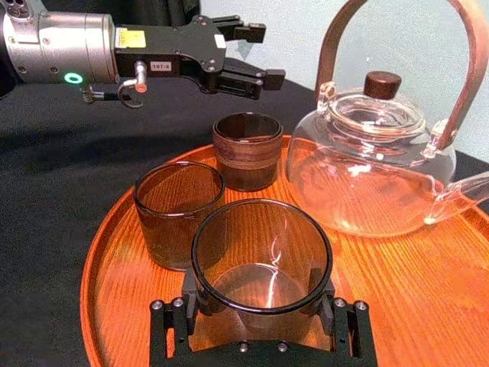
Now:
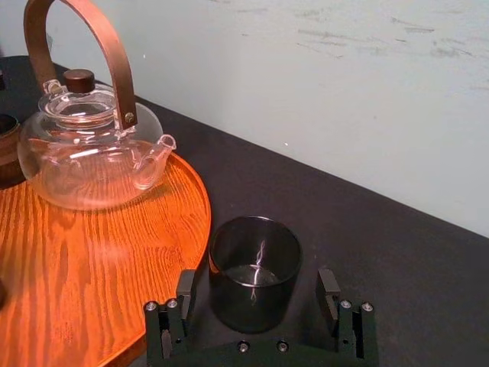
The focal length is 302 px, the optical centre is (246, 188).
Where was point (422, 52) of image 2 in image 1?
out of view
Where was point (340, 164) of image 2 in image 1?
out of view
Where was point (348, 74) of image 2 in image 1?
out of view
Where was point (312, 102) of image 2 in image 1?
out of view
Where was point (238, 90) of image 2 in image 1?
out of view
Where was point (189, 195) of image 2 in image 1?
[471, 238]
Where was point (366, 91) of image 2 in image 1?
out of view
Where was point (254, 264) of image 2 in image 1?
out of view
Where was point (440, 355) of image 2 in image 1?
out of view
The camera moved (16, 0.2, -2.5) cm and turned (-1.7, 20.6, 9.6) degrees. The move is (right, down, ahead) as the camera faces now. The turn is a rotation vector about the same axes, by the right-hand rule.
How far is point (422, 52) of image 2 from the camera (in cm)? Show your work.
In image 1: out of view, so can't triangulate
Estimated depth ≈ 29.1 cm
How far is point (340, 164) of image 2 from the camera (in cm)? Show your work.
In image 1: out of view, so can't triangulate
Estimated depth ≈ 39.5 cm
